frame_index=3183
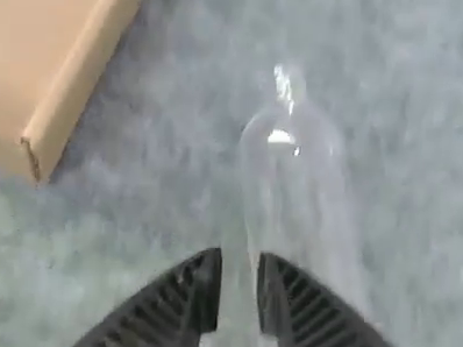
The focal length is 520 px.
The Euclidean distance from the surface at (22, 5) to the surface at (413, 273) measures 19.4 centimeters.
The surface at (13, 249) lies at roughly 19.2 centimeters from the camera.
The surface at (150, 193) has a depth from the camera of 20.6 centimeters.
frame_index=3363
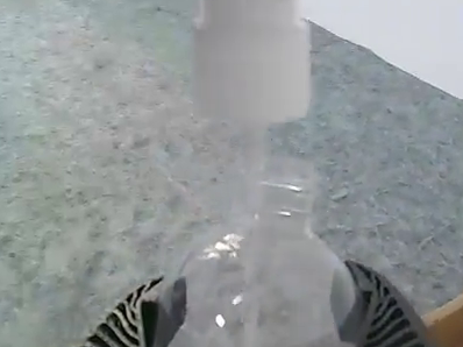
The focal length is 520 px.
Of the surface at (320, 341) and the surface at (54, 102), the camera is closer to the surface at (320, 341).
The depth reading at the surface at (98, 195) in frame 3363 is 30.8 centimeters.
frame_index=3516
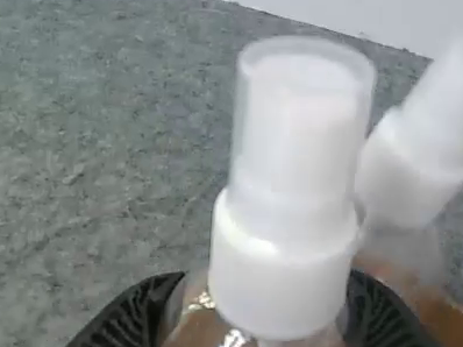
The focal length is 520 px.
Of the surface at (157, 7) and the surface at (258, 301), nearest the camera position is the surface at (258, 301).
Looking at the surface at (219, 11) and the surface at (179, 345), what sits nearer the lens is the surface at (179, 345).
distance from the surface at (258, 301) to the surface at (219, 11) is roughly 32.0 centimeters
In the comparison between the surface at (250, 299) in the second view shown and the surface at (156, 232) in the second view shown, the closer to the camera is the surface at (250, 299) in the second view shown.
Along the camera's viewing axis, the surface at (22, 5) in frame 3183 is 21.2 centimeters out.
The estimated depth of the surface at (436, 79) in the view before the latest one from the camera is 44.9 centimeters.
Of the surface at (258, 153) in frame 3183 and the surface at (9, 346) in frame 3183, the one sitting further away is the surface at (258, 153) in frame 3183.
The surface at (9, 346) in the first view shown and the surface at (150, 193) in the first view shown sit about 7.0 centimeters from each other.
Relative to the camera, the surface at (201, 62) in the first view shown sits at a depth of 22.4 centimeters.
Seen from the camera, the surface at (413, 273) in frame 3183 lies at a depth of 22.5 centimeters.
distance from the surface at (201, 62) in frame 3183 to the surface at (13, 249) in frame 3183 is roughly 10.2 centimeters
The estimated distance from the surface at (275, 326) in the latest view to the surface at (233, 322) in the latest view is 0.9 centimeters.
